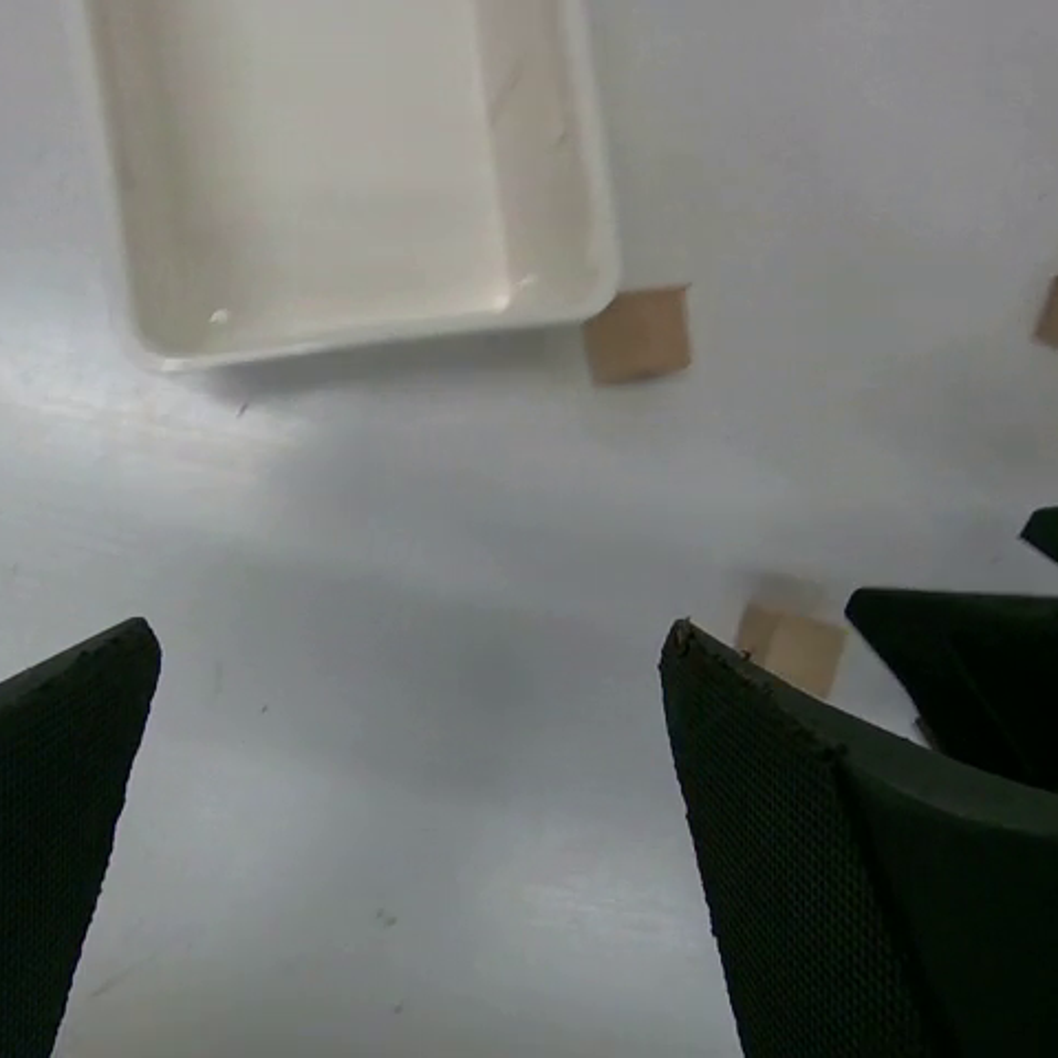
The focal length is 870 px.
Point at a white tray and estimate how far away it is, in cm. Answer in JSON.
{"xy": [342, 170], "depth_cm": 32.5}
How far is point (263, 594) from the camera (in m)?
0.33
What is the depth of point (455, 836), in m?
0.35
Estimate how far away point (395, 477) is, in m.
0.34
